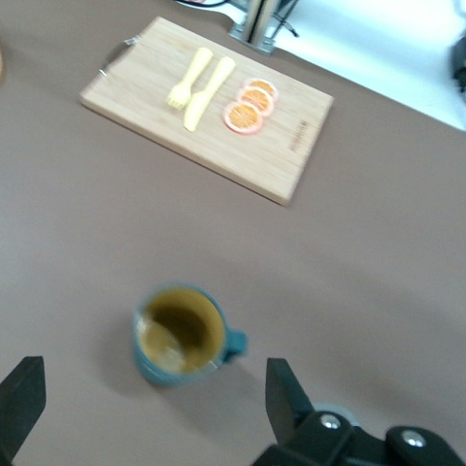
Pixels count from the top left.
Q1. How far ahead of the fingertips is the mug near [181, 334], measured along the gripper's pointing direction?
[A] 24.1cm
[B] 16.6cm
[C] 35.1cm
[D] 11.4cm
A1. [A] 24.1cm

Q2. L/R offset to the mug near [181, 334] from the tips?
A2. Right 1.2cm

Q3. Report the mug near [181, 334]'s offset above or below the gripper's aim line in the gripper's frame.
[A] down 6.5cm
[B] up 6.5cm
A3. [A] down 6.5cm

